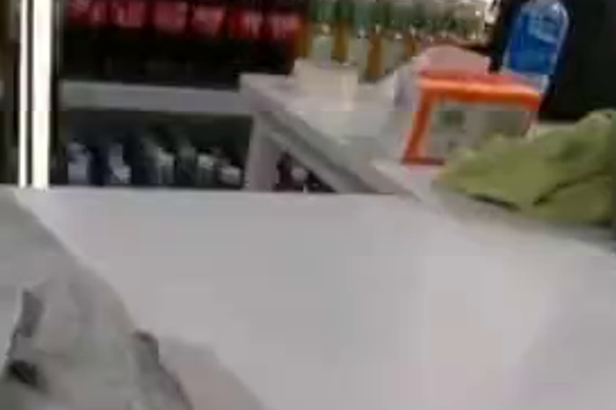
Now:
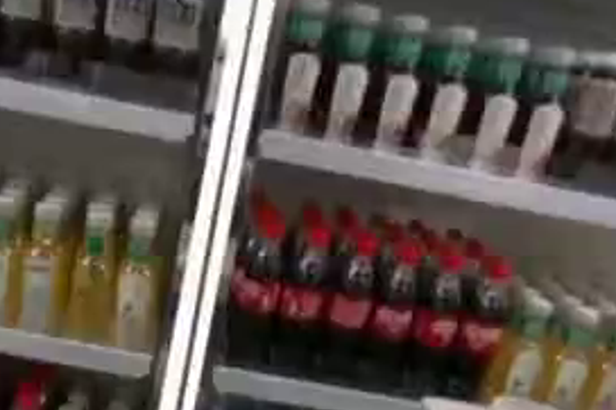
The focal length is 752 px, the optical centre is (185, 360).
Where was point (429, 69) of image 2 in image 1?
out of view
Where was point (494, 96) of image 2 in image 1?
out of view
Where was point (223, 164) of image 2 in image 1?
out of view
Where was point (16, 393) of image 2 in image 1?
out of view
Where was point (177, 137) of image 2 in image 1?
out of view
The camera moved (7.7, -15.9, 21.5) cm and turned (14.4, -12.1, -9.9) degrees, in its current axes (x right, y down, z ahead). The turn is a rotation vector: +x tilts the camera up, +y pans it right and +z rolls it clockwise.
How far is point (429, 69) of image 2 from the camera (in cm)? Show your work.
Same point in image 1: out of view, so can't triangulate
Estimated depth ~ 108.6 cm
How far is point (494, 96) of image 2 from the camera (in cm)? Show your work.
Same point in image 1: out of view, so can't triangulate
Estimated depth ~ 108.1 cm
